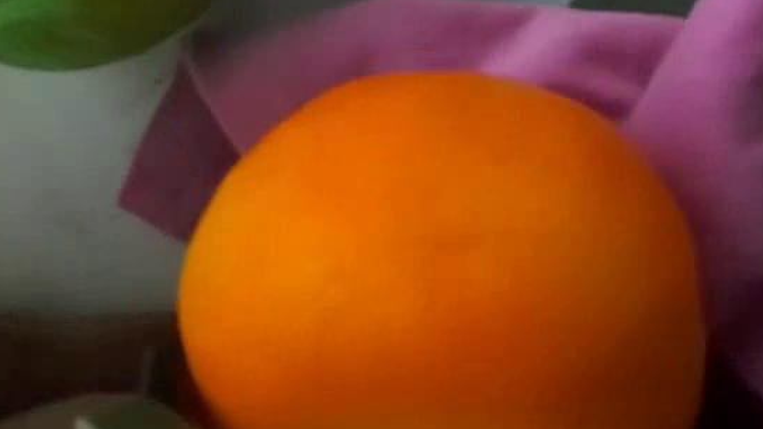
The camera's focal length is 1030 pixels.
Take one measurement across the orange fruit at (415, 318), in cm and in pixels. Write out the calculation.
Actual size: about 6.8 cm
Edge pixels: (176, 318), (703, 318)
Size in pixels = 703 - 176 = 527 px
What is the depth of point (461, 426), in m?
0.124
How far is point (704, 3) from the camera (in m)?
0.157
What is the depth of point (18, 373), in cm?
22.5
